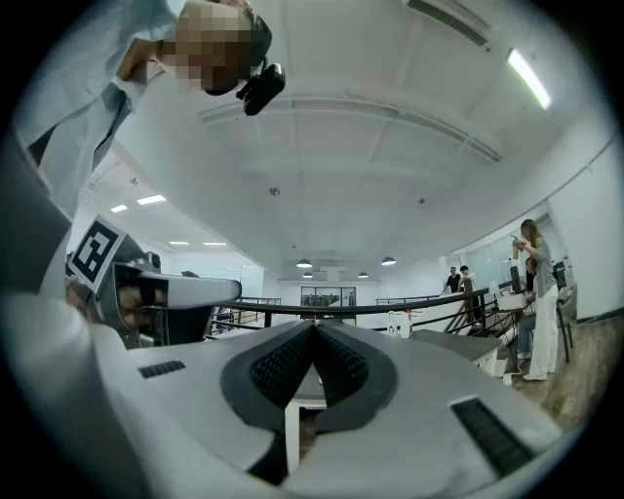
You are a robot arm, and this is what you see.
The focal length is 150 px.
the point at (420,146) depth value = 2.04 meters
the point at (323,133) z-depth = 2.06 meters
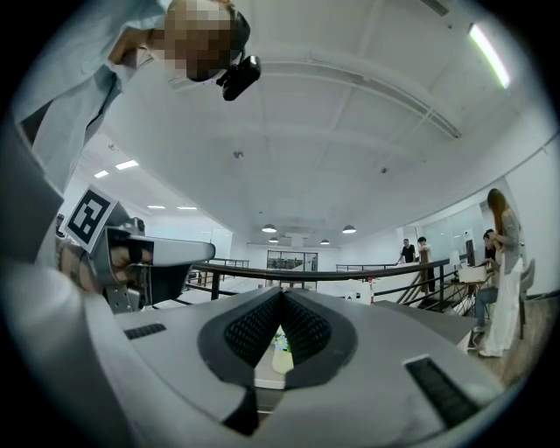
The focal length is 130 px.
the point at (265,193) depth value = 4.64 meters
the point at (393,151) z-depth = 2.36 meters
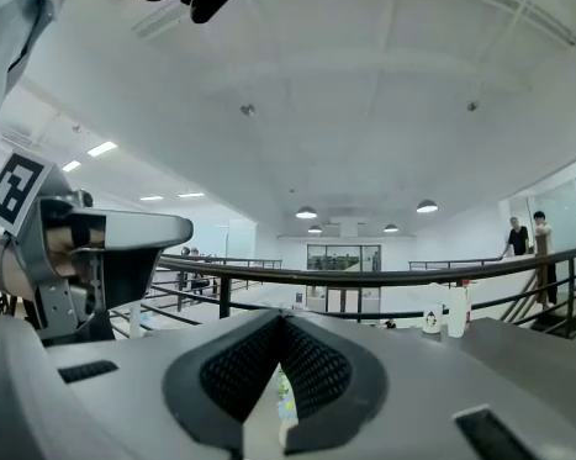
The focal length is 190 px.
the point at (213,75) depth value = 2.03 meters
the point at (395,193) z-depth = 5.30 meters
